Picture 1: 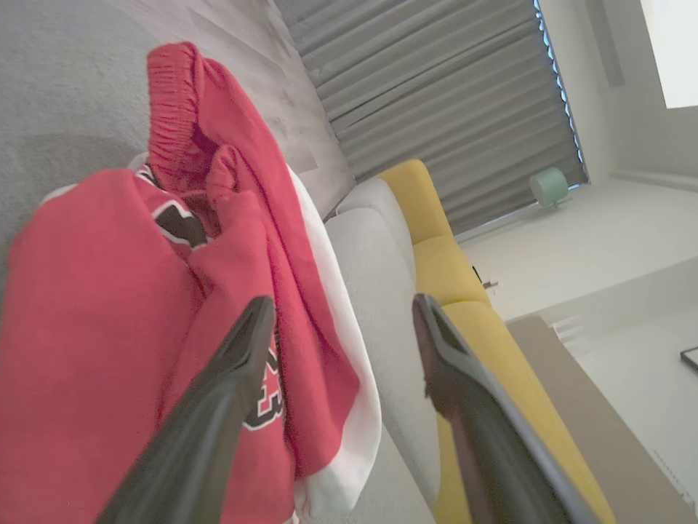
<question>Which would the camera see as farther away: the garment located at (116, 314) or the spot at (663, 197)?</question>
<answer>The spot at (663, 197)</answer>
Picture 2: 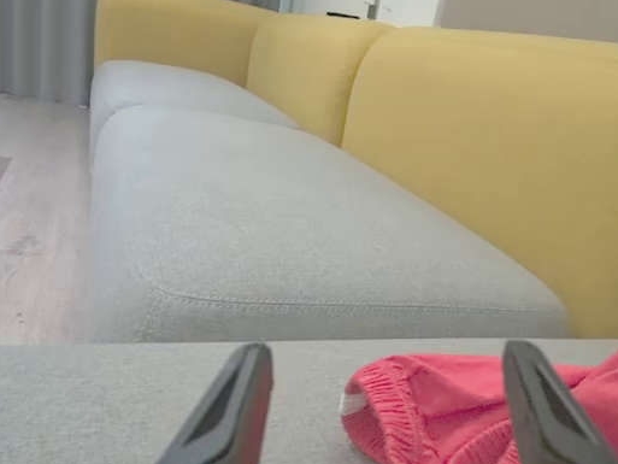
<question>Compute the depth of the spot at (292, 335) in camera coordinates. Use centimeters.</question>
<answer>57.4 centimetres</answer>
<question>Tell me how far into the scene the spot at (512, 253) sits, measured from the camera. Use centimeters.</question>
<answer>91.2 centimetres</answer>
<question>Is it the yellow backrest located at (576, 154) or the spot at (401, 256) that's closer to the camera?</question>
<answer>The spot at (401, 256)</answer>
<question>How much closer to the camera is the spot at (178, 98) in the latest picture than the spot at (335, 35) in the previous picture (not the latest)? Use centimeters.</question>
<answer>145.7 centimetres</answer>
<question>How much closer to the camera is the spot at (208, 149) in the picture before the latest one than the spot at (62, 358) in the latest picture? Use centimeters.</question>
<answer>17.7 centimetres</answer>
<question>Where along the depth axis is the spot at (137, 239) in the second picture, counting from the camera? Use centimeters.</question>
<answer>66.0 centimetres</answer>
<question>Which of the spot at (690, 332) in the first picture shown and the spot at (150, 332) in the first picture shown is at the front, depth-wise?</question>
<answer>The spot at (150, 332) in the first picture shown</answer>
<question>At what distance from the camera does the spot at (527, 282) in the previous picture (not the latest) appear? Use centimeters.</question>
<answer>218.7 centimetres</answer>
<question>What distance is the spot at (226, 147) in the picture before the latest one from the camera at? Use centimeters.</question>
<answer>15.5 centimetres</answer>
